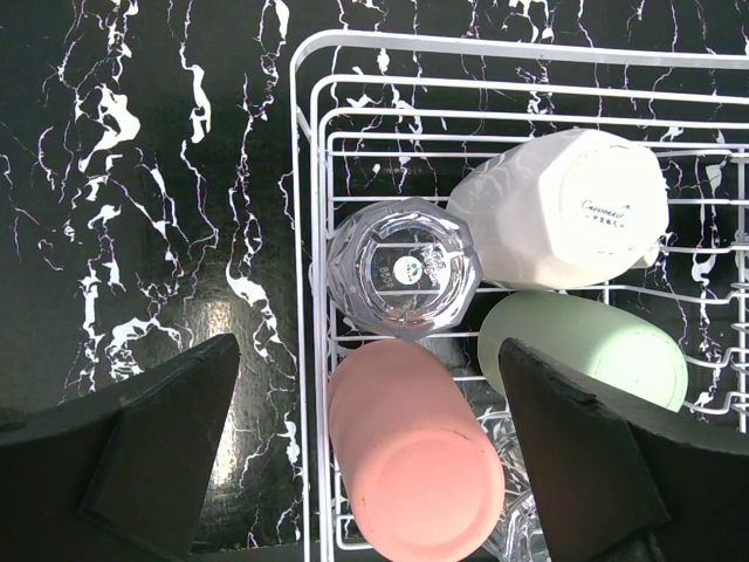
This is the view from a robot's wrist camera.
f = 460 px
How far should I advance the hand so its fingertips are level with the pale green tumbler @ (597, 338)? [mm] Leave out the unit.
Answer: 34
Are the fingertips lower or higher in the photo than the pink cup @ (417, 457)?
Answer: higher
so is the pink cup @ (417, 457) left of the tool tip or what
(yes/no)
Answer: no
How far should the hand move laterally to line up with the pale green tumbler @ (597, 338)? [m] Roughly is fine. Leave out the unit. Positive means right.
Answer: 0.10
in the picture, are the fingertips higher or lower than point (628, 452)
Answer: higher
